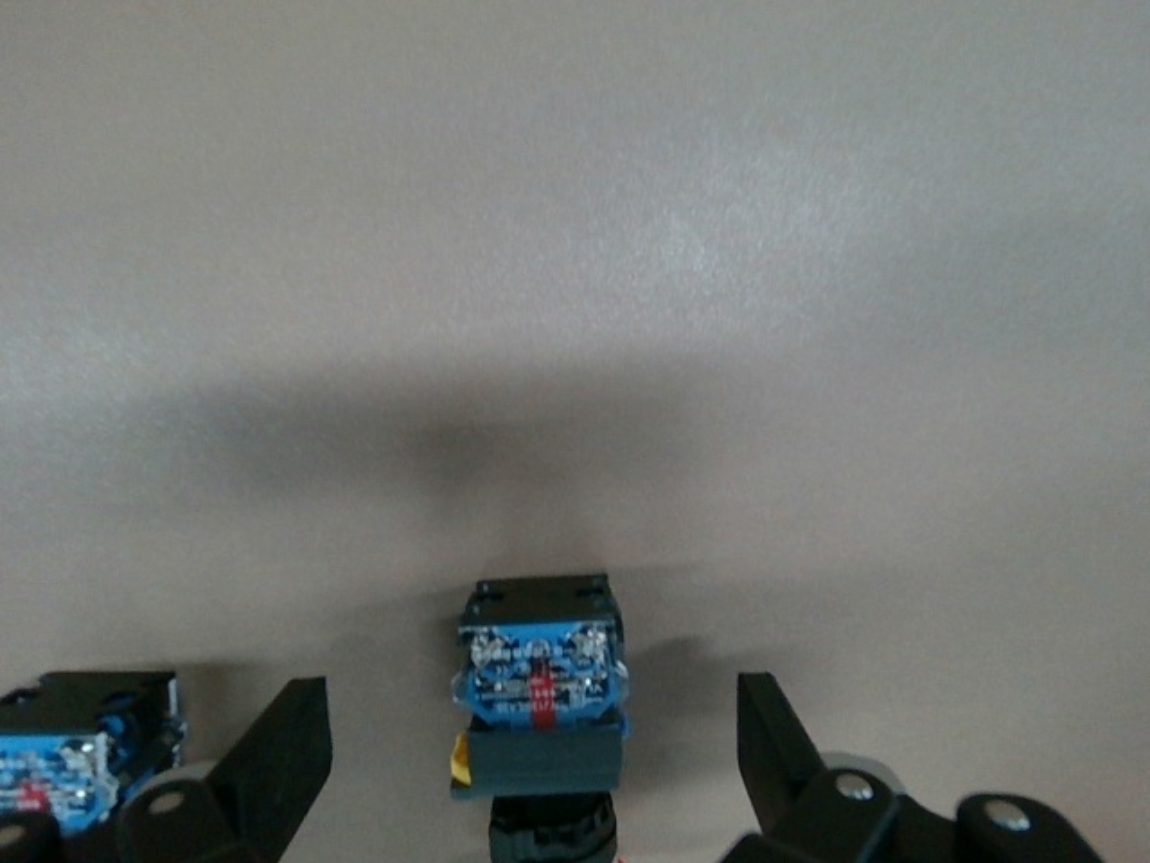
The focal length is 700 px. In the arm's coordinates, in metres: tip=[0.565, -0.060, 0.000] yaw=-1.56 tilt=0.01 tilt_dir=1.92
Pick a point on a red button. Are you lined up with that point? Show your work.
Red button: at (541, 691)
Where the gripper would land: (533, 687)
Gap right in the image: about 0.003 m
Gap up in the image: about 0.007 m
Image right, in the arm's axes = (cos(yaw), sin(yaw)) = (cos(-1.56), sin(-1.56)) = (0.011, -1.000)
Image up, in the arm's axes = (-sin(yaw), cos(yaw)) = (1.000, 0.011)
Move = gap right * image right + gap up * image up = 0.003 * (0.011, -1.000) + 0.007 * (1.000, 0.011) = (0.007, -0.003) m
Target = tip + move = (0.565, -0.060) + (0.007, -0.003) = (0.572, -0.063) m
Distance to move = sqrt(0.007^2 + (-0.003)^2) = 0.008 m
Lined up (within 0.02 m)? 0.008 < 0.02, so yes
